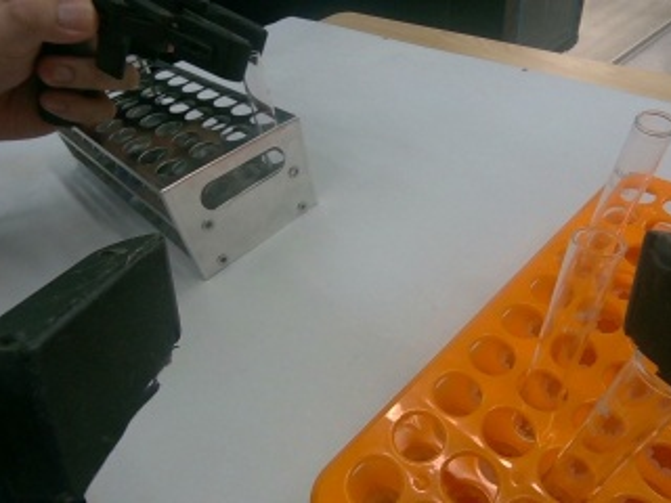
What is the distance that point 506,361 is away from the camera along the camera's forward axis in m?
0.180

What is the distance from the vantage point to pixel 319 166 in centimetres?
38.9

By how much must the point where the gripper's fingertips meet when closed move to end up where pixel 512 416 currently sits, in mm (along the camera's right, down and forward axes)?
(48, 54, 50)

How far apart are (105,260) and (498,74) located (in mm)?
479

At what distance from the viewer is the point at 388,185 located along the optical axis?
13.96 inches

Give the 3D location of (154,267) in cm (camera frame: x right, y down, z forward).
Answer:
(-3.0, 0.3, 7.8)

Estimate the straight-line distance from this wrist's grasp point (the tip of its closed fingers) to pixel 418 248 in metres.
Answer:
0.191

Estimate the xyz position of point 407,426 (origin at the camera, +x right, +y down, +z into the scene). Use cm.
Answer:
(2.7, 6.5, 16.6)

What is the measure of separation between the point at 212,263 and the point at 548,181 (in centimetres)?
24.5

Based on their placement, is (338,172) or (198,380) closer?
(198,380)

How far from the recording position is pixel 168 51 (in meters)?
0.262

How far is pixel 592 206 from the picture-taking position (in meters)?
0.232

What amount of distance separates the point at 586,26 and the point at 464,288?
8.171 ft

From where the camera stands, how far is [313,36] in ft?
2.056

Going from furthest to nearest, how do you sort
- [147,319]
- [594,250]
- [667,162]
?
[667,162], [594,250], [147,319]

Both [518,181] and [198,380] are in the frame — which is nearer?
[198,380]

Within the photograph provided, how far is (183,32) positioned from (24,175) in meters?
0.296

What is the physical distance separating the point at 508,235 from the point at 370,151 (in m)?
0.151

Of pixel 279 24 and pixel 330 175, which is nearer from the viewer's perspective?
pixel 330 175

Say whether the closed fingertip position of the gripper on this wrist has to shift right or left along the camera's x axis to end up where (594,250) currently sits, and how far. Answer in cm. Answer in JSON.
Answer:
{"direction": "right", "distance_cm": 5.7}

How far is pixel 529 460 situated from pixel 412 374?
0.088 m

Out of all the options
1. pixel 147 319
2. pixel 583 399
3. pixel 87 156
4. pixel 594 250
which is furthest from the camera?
pixel 87 156

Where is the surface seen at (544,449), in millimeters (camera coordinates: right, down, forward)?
(71, 67, 149)

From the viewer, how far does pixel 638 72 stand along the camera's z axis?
1.524ft

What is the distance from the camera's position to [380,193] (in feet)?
1.139

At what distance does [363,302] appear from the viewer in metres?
0.273

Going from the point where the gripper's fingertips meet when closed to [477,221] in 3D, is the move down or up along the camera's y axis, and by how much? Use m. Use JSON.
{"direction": "up", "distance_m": 0.027}
